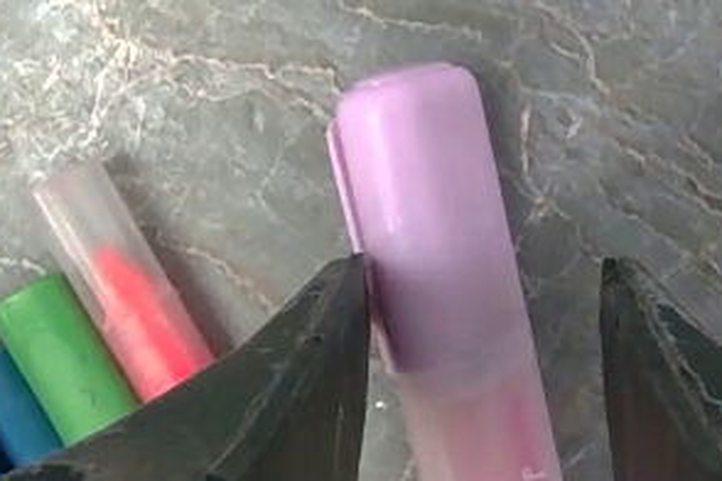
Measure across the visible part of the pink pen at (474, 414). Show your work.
Real size ≈ 2.1 cm
Opposite edges: (408, 430), (544, 399)
Size in the image = √((544 − 408)² + (430 − 399)²) = 139 px
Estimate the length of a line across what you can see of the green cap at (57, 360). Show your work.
Real size ≈ 1.2 cm
Opposite edges: (27, 379), (98, 337)
Size in the image = √((98 − 27)² + (379 − 337)²) = 82 px
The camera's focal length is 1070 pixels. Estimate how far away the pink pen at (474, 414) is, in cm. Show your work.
Distance from the camera = focal length × real size ÷ size in the image = 1070 × 2.1 ÷ 139 = 16.2 cm
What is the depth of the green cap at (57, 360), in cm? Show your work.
Distance from the camera = focal length × real size ÷ size in the image = 1070 × 1.2 ÷ 82 = 15.7 cm
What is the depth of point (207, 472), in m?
0.076
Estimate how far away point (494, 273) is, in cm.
15.4
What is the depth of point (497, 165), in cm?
16.5
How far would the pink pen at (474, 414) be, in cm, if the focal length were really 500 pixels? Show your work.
Distance from the camera = focal length × real size ÷ size in the image = 500 × 2.1 ÷ 139 = 7.6 cm
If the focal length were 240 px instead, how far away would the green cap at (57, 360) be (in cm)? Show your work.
Distance from the camera = focal length × real size ÷ size in the image = 240 × 1.2 ÷ 82 = 3.5 cm
